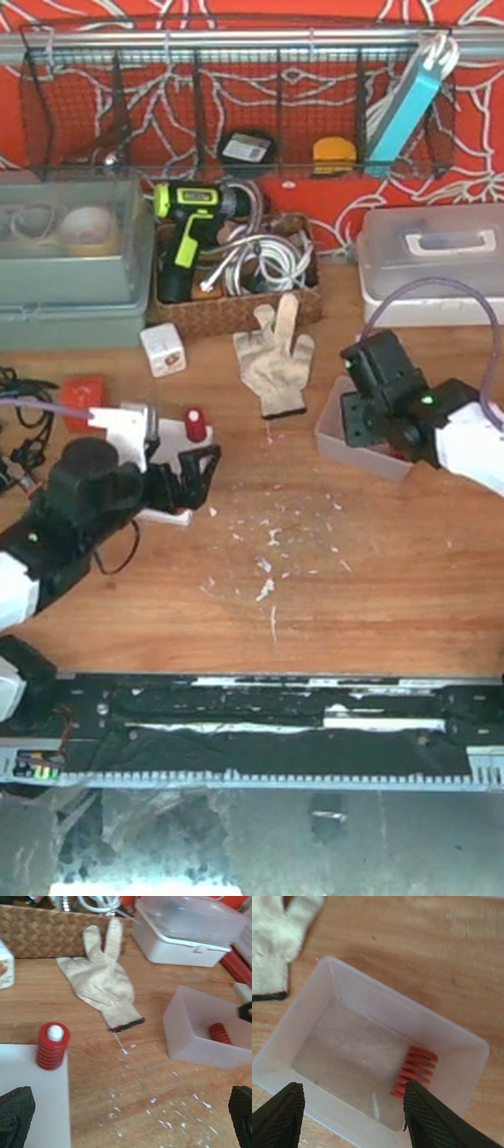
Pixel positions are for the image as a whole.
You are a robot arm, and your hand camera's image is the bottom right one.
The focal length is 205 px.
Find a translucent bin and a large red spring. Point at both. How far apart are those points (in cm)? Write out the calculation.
Translucent bin: pixel (286, 1048), depth ≈ 17.8 cm
Large red spring: pixel (414, 1072), depth ≈ 18.8 cm
Gap in the image plane ≈ 11.7 cm
Depth gap = 18.8 − 17.8 = 1.0 cm
Distance = √(gap in the image plane² + depth gap²) = √(11.7² + 1.0²) = 11.7 cm
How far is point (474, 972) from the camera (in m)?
0.239
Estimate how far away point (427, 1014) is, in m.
0.152
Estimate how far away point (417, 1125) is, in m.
0.079
